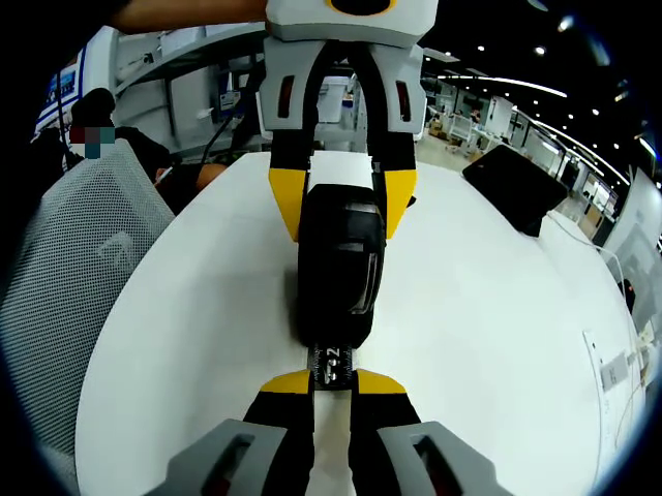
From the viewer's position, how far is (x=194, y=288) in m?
0.17

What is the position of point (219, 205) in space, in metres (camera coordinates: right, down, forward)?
(-0.160, -0.082, 0.271)

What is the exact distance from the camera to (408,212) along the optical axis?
0.915 ft

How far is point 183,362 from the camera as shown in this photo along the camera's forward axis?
122mm

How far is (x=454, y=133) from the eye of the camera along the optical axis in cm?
345.3

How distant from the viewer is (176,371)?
11.6cm

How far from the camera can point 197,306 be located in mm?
158

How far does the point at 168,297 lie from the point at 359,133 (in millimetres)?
924

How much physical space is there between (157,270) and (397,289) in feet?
0.81

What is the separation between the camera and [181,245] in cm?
21.0

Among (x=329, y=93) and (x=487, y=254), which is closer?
(x=487, y=254)

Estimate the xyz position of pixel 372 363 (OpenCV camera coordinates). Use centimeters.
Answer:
(2.7, 6.9, 13.7)

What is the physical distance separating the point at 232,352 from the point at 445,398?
154 mm

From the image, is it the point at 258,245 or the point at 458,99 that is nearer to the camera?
the point at 258,245

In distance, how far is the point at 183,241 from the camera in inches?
8.44

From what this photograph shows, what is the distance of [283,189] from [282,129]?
0.04 m

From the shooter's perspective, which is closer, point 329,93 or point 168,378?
point 168,378

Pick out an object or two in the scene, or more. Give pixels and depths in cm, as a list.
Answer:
- blade (331, 364): 12.1 cm
